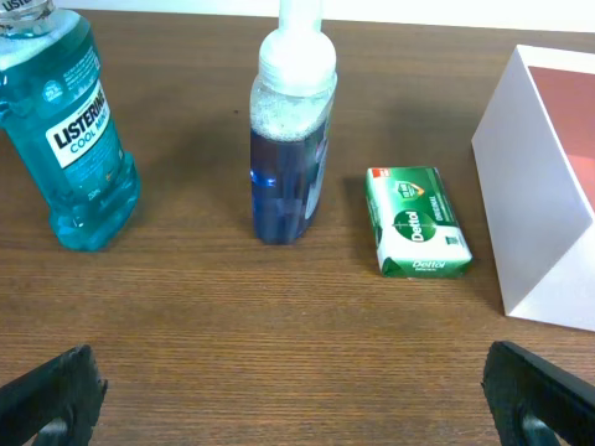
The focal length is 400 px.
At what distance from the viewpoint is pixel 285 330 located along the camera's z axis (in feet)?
0.794

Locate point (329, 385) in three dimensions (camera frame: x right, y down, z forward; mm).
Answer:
(17, 90, 220)

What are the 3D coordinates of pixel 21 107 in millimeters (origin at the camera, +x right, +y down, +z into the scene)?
(-131, -55, 189)

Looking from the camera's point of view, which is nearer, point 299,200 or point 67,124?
point 67,124

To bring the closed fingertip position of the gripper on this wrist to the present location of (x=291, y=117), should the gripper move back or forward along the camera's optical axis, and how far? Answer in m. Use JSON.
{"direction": "forward", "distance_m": 0.118}

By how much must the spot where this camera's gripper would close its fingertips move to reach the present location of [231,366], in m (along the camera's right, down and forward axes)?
(-0.037, 0.046, 0.130)

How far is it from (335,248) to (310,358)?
84 millimetres

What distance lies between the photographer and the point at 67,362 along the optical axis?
83mm

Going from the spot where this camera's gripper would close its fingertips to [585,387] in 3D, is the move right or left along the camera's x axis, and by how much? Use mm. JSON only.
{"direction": "right", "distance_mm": 51}

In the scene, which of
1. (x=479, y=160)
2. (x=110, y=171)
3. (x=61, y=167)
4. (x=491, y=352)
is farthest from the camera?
(x=479, y=160)

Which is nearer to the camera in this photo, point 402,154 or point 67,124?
point 67,124

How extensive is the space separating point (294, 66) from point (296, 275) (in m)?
0.132

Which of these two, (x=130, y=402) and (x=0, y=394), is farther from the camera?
(x=130, y=402)

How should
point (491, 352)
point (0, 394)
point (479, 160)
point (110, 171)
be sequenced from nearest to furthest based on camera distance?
point (0, 394) < point (491, 352) < point (110, 171) < point (479, 160)

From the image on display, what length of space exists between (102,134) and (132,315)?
11.0 centimetres

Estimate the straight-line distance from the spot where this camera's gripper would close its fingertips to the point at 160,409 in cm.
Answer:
14.8

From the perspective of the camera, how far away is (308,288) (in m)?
0.263

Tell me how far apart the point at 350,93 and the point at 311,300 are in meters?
0.257

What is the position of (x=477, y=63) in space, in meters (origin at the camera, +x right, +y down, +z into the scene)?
(0.222, -0.196, 0.490)

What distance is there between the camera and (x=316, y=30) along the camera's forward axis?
20.3cm

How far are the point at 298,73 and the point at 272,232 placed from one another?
111 mm

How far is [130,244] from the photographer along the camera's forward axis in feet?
0.915

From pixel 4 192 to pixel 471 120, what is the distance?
42.1cm

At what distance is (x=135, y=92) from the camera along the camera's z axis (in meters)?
0.410

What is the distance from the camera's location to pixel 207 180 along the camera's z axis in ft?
1.071

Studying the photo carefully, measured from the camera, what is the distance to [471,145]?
0.376 metres

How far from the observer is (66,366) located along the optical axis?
0.083 metres
